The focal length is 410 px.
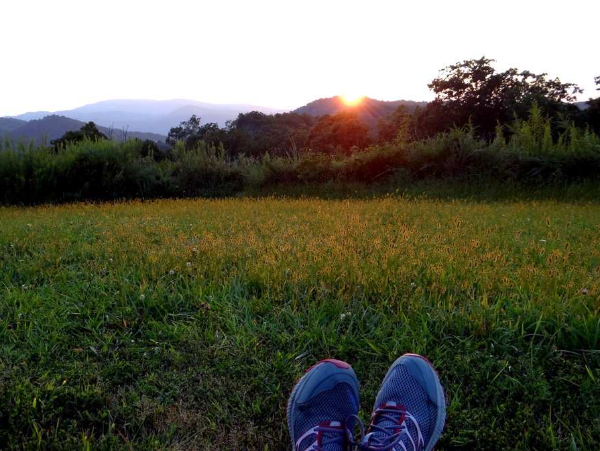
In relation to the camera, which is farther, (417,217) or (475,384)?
(417,217)

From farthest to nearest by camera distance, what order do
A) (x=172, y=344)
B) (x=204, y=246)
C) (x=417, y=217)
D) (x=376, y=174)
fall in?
(x=376, y=174), (x=417, y=217), (x=204, y=246), (x=172, y=344)

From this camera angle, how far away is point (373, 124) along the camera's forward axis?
35.7 meters

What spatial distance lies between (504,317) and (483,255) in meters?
1.12

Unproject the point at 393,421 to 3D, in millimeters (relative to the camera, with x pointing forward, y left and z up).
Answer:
(1692, -377, -793)

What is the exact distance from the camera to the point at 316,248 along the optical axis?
11.9 feet

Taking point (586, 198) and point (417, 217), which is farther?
point (586, 198)

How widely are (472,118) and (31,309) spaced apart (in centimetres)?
2462

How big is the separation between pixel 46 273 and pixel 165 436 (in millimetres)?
2285

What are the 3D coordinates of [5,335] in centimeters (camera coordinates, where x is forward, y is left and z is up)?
(237, 173, -64)

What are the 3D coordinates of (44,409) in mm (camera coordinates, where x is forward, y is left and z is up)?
(1779, 1119, -806)

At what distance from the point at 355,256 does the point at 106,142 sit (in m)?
9.85

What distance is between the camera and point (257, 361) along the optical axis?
2.13 m

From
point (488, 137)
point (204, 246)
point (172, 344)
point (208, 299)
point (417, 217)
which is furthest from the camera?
point (488, 137)

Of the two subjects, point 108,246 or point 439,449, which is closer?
point 439,449

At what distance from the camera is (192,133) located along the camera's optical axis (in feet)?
135

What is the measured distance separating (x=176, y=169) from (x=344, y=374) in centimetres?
1093

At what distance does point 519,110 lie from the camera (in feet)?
70.1

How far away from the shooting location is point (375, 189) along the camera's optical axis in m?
9.76

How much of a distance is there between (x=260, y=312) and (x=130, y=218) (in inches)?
158

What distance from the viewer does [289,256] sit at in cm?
344

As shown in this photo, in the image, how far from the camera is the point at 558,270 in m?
3.00

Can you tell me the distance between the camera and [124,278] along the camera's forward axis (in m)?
3.09
